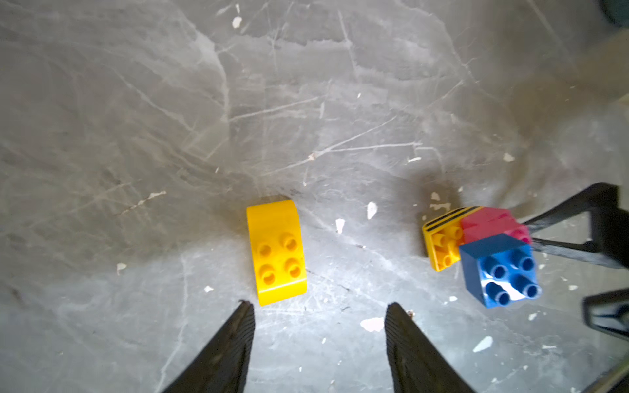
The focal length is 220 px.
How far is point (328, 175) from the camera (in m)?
0.167
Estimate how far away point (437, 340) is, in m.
0.206
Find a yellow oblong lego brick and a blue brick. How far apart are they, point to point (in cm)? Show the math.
Yellow oblong lego brick: at (272, 218), depth ≈ 14.0 cm
Blue brick: at (496, 259), depth ≈ 12.9 cm
Difference across the image ≈ 13.6 cm
Depth difference = 14.0 - 12.9 = 1.1 cm
Total distance = √(difference across the image² + depth difference²) = √(13.6² + 1.1²) = 13.6 cm
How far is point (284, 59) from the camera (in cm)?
15.4
